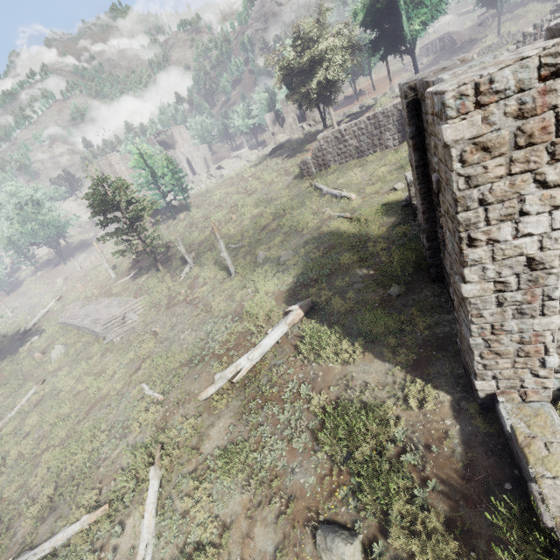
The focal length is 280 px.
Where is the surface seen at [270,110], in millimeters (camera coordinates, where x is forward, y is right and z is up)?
(66562, -2184, 40250)

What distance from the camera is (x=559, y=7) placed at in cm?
2538

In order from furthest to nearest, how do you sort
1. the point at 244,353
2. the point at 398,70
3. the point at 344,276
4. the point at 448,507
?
the point at 398,70
the point at 344,276
the point at 244,353
the point at 448,507

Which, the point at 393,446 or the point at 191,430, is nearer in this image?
the point at 393,446

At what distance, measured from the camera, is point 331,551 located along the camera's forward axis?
5477 mm

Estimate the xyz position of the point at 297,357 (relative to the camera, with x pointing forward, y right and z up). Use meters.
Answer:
(9.98, 0.64, -2.76)

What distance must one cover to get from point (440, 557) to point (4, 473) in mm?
19246

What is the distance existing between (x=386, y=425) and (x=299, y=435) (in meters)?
2.41

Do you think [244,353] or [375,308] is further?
[244,353]

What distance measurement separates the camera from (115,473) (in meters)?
9.61

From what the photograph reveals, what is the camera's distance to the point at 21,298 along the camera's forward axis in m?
47.3

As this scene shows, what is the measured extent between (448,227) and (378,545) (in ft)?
21.1

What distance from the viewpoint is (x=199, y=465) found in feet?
28.2

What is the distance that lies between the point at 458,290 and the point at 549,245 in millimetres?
1697

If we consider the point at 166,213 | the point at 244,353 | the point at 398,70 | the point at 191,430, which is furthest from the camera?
the point at 398,70

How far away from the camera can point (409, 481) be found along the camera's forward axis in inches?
239

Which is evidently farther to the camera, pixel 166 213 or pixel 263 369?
pixel 166 213

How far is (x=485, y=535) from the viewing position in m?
4.97

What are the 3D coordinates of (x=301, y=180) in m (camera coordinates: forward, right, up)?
(26.59, 2.04, 9.43)

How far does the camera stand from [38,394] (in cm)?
1877

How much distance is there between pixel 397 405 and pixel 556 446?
3134 mm

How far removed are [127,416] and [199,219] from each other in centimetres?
2525

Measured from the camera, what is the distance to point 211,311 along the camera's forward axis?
1650cm
